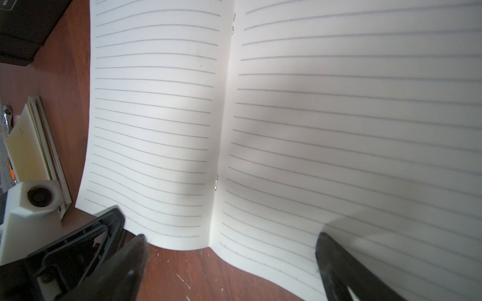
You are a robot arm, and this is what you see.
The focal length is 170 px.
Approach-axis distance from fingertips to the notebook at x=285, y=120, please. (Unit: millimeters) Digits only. 34
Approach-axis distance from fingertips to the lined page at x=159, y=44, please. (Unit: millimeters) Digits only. 85
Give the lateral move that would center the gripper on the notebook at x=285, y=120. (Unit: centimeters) 3.0 right
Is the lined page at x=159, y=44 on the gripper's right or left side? left
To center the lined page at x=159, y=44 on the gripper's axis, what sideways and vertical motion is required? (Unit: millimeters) 57 left, 96 up
